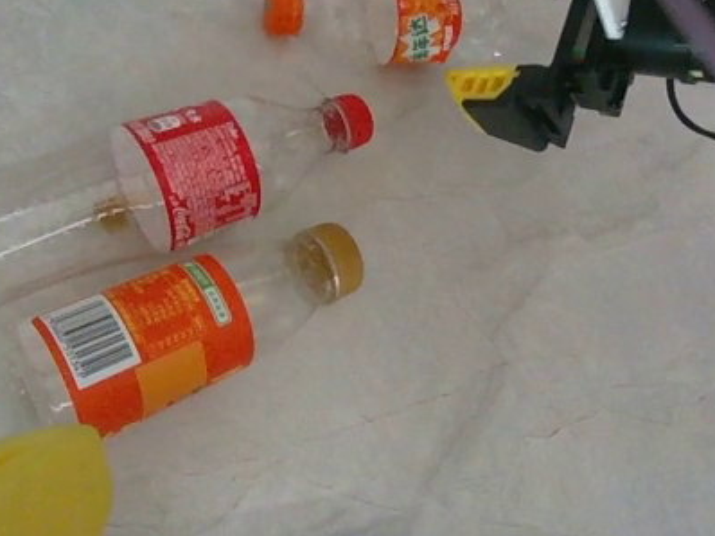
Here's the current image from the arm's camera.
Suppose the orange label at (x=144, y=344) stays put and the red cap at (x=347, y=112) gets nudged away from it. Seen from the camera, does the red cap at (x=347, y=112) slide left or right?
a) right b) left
a
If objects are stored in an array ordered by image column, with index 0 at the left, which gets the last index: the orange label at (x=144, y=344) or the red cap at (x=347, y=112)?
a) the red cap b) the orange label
a
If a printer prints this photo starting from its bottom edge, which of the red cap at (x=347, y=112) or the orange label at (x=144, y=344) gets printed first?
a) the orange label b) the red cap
a
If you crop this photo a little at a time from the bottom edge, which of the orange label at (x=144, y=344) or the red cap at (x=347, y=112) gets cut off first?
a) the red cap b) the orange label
b
